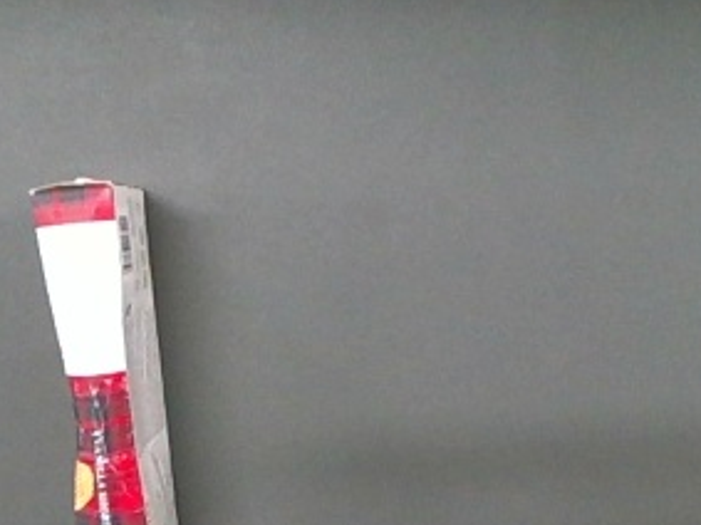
Input: Find a red-and-grey carton. Give the pixel, then the depth in inches. (Use 'n/a' if it's out of view.)
Output: (107, 392), 18.5 in
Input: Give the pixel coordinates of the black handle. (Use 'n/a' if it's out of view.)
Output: n/a
